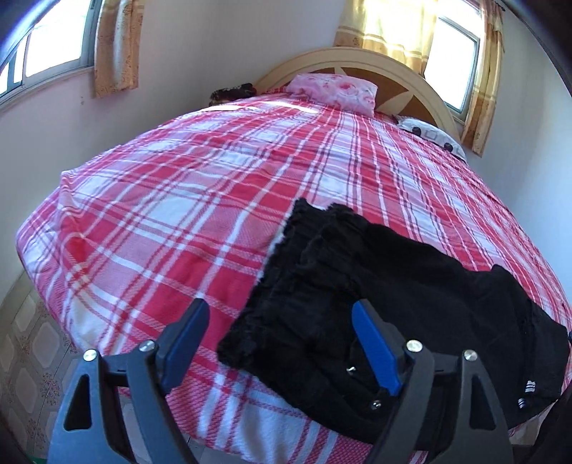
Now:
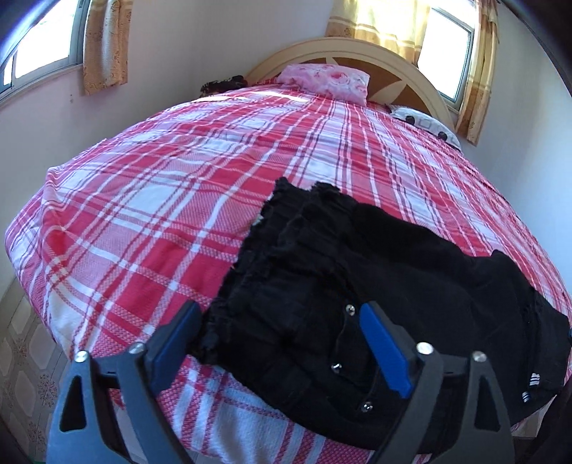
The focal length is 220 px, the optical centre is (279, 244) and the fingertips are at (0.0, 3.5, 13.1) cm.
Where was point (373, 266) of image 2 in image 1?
[381, 281]
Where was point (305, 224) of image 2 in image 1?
[324, 244]
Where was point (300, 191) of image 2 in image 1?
[318, 211]
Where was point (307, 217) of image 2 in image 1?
[326, 238]
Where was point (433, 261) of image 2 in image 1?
[436, 277]
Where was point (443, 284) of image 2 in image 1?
[445, 298]
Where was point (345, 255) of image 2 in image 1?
[358, 272]
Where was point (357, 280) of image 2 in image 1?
[368, 295]
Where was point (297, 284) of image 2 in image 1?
[316, 298]
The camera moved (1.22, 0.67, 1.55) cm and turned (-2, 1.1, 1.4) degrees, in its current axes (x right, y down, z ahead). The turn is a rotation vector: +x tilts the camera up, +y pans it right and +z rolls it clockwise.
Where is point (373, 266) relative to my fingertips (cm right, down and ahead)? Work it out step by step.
In image 1: (381, 281)
Lens distortion: small
Corrected for the turn = (381, 281) rotated by (2, -1.1, -1.4) degrees = (376, 270)
Disparity in y = 270 - 266 = 4 px, too small to triangulate
Depth ≈ 15.1 cm
Right of the camera ≈ 6.9 cm
Down from the camera ≈ 1.6 cm
From the fingertips = (right, down, depth) - fingertips = (6.9, 1.6, 15.1) - (0.0, 3.5, 13.1) = (6.9, -1.9, 2.0) cm
Between the fingers? no
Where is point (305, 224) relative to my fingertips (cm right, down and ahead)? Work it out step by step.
In image 1: (324, 244)
Lens distortion: small
Corrected for the turn = (324, 244) rotated by (2, -1.1, -1.4) degrees = (320, 235)
Disparity in x = 320 - 305 = 15 px
Pixels from centre = 320 - 279 = 41 px
Depth = (focal length × move right - pixels from centre × move ahead) / disparity = (220 × 1.22 - 41 × 1.55) / 15 = (268.4 - 63.55) / 15 = 204.85 / 15 = 13.7 cm
Right of the camera = (x - centre x) × depth / focal length = (305 - 279) × 13.7 / 220 = 1.6 cm
Down from the camera = (y - centre y) × depth / focal length = (224 - 244) × 13.7 / 220 = -1.2 cm
From the fingertips = (right, down, depth) - fingertips = (1.6, -1.2, 13.7) - (0.0, 3.5, 13.1) = (1.6, -4.7, 0.6) cm
Between the fingers? no
